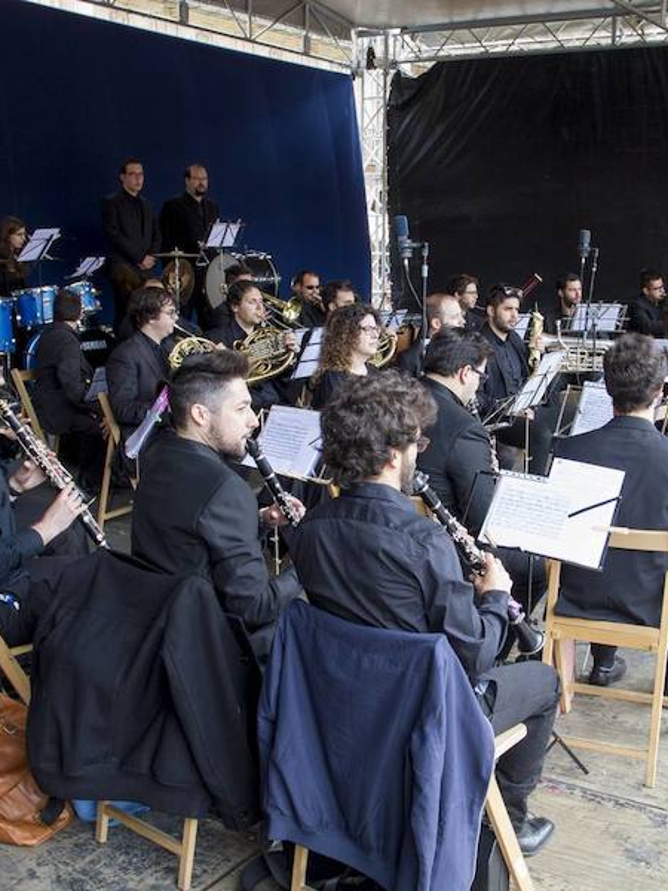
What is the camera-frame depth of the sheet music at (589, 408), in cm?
485.9
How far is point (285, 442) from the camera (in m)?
3.961
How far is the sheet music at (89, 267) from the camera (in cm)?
903.1
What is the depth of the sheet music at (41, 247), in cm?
839.1
